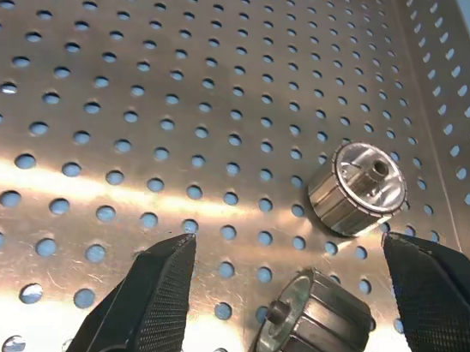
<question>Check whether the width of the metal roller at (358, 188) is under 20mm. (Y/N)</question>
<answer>N</answer>
